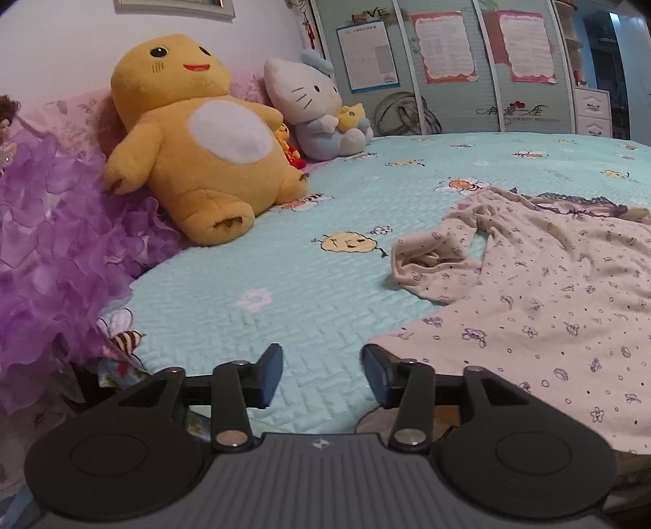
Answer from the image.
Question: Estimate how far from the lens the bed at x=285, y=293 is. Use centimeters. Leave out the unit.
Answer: 39.1

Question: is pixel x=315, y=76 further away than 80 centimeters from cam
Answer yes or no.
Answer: Yes

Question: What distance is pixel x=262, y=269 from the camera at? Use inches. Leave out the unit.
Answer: 18.3

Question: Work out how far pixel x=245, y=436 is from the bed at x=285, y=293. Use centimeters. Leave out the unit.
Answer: 33.2

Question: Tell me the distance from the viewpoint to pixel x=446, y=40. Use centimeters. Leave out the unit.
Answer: 170.3

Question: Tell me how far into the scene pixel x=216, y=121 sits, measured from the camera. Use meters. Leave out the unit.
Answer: 0.593

